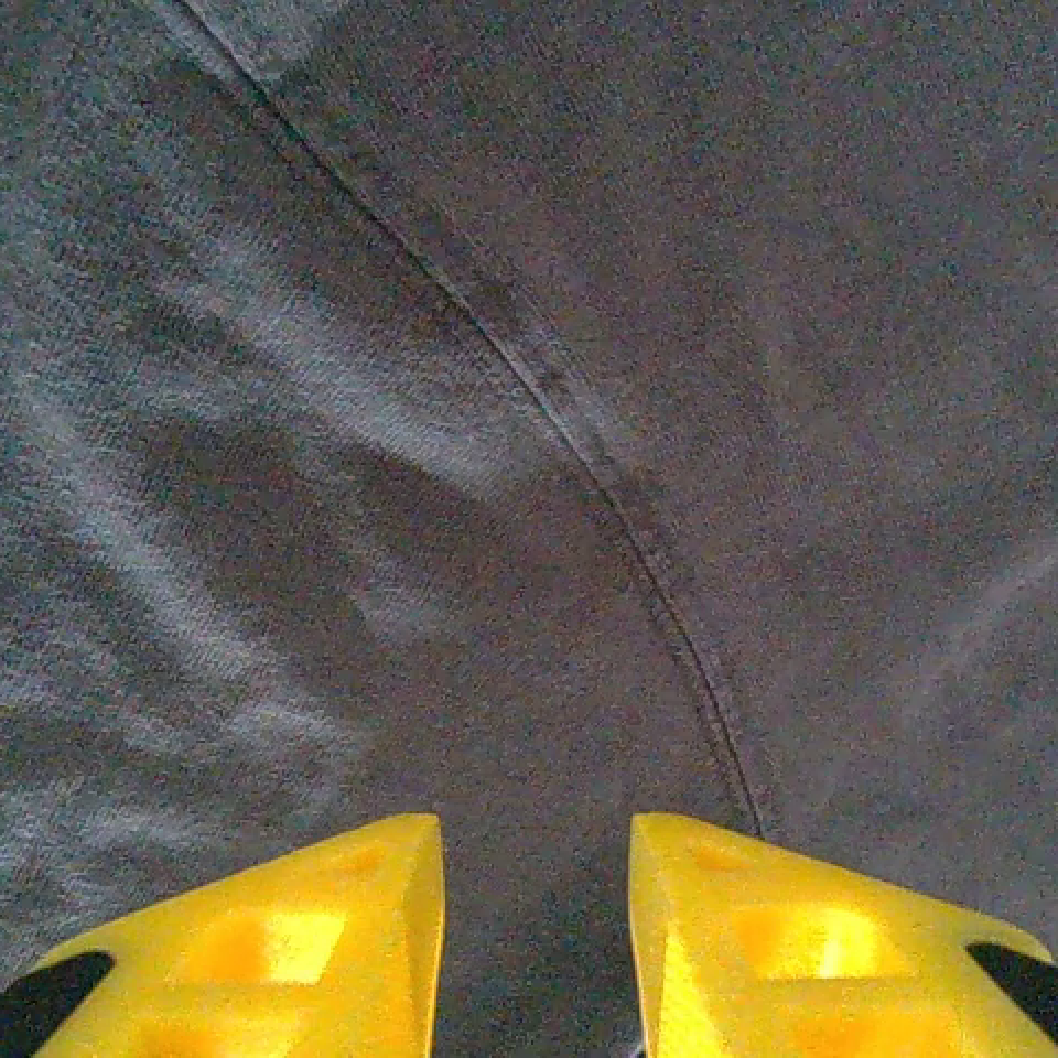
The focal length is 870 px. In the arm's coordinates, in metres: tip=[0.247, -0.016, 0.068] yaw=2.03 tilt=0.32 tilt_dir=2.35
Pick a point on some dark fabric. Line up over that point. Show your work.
Dark fabric: at (534, 424)
Where the gripper would land: (437, 645)
Gap right in the image ≈ 0.016 m
Gap up in the image ≈ 0.035 m
Image right, in the arm's axes = (cos(yaw), sin(yaw)) = (cos(2.03), sin(2.03)) = (-0.443, 0.896)
Image up, in the arm's axes = (-sin(yaw), cos(yaw)) = (-0.896, -0.443)
Move = gap right * image right + gap up * image up = 0.016 * (-0.443, 0.896) + 0.035 * (-0.896, -0.443) = (-0.038, -0.001) m
Target = tip + move = (0.247, -0.016) + (-0.038, -0.001) = (0.209, -0.017) m
Distance to move = sqrt((-0.038)^2 + (-0.001)^2) = 0.038 m
Lined up already (within 0.02 m)? 0.038 >= 0.02, so no
